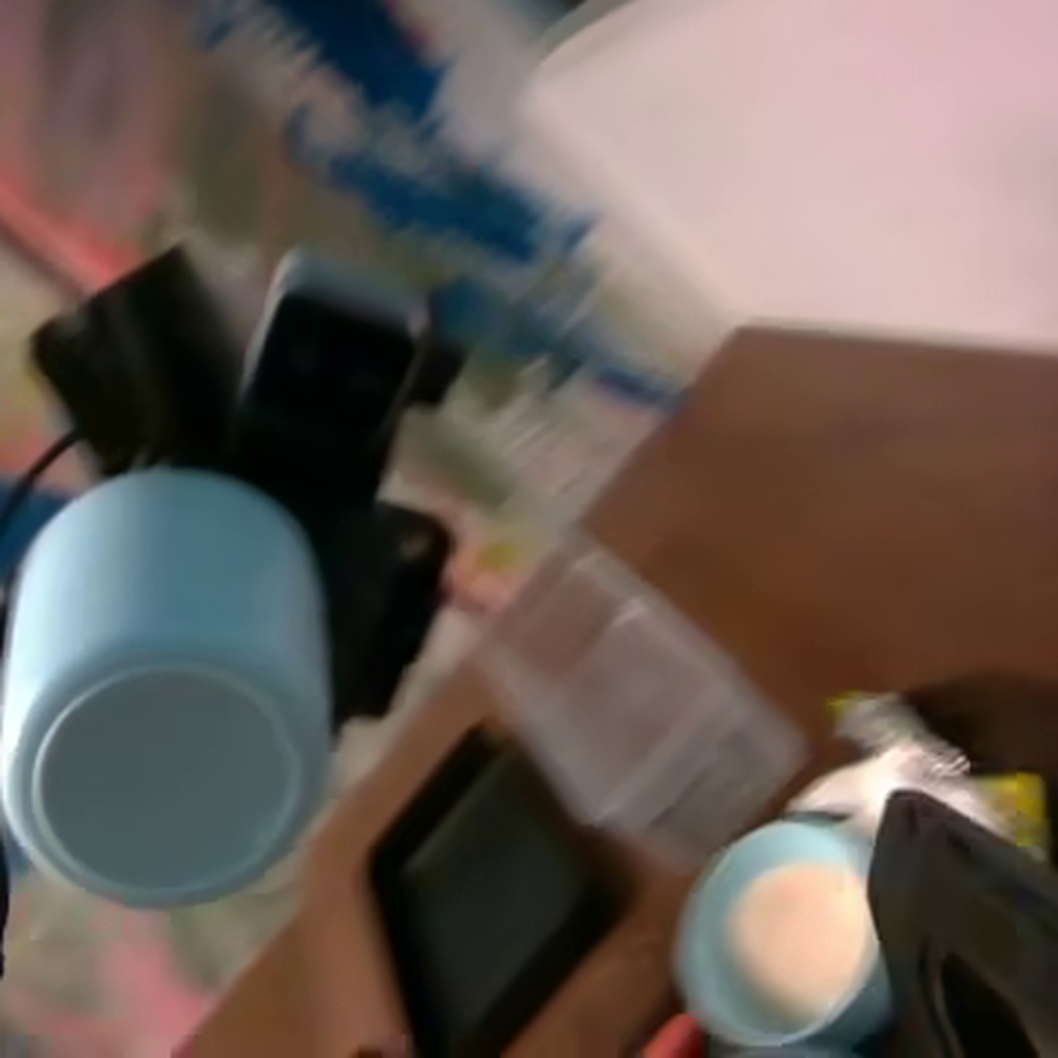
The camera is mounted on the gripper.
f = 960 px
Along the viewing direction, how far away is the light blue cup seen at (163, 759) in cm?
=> 16.7 cm
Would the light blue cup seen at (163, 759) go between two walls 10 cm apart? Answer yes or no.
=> Yes
